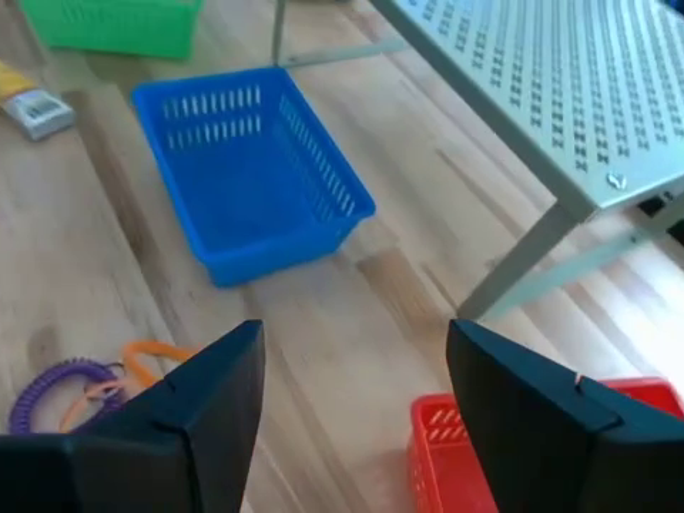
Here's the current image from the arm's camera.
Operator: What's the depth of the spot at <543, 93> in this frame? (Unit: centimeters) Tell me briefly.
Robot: In camera coordinates, the spot at <543, 93> has a depth of 24.9 cm.
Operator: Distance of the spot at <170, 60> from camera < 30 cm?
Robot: No.
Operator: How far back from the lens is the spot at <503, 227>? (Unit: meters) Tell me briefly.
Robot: Measured from the camera, the spot at <503, 227> is 0.380 m away.
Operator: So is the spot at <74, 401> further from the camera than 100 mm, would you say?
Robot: Yes.
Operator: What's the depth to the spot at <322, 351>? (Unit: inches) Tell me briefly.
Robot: Relative to the camera, the spot at <322, 351> sits at a depth of 11.3 in.
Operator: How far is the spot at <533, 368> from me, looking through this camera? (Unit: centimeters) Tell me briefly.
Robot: The depth of the spot at <533, 368> is 8.0 cm.
